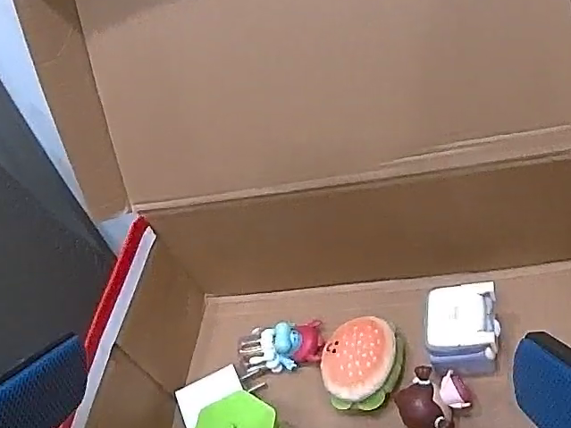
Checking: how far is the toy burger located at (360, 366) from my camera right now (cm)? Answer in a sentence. The camera sees the toy burger located at (360, 366) at a depth of 38.6 cm.
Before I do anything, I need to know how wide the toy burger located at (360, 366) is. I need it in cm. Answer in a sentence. The toy burger located at (360, 366) is roughly 5.1 cm across.
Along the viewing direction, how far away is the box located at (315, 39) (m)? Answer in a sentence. Along the camera's viewing axis, the box located at (315, 39) is 0.366 m out.
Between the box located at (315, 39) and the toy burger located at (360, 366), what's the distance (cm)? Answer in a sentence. Going straight from the box located at (315, 39) to the toy burger located at (360, 366) covers 19.3 cm.
